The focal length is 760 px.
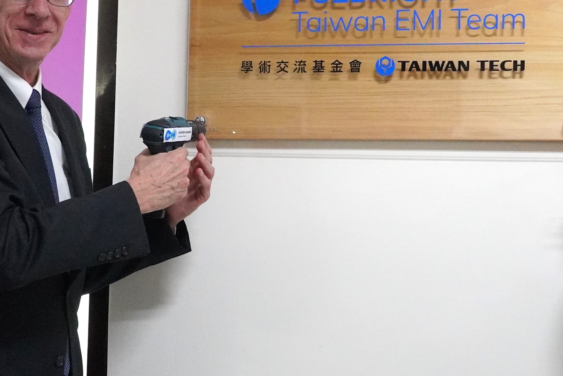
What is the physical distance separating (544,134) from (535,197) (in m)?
0.16

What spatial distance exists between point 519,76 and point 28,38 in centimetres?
117

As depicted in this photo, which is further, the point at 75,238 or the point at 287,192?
the point at 287,192

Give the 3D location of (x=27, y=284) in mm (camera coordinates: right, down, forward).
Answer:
(-487, 183, 1485)

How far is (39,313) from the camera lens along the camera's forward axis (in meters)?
1.57

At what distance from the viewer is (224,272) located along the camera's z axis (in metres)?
2.04

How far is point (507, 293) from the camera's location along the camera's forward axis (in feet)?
6.32

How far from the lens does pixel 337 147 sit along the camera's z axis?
1.99 meters

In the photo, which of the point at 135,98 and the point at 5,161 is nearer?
the point at 5,161

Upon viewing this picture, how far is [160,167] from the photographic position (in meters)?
1.63

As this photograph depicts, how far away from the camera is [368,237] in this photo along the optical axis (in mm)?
1982

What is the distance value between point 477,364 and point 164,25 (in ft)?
3.99

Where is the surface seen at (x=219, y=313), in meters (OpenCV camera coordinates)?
(-0.16, 0.33, 2.05)

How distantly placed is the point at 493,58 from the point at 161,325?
3.67 feet

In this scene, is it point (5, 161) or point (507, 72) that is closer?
point (5, 161)

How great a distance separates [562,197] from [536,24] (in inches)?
17.3

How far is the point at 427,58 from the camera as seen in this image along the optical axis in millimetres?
1928

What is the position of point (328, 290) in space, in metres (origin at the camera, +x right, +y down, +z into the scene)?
(0.12, 0.27, 2.00)

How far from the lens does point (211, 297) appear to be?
2.05 meters

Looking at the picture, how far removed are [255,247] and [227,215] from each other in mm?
114

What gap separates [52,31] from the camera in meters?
1.65
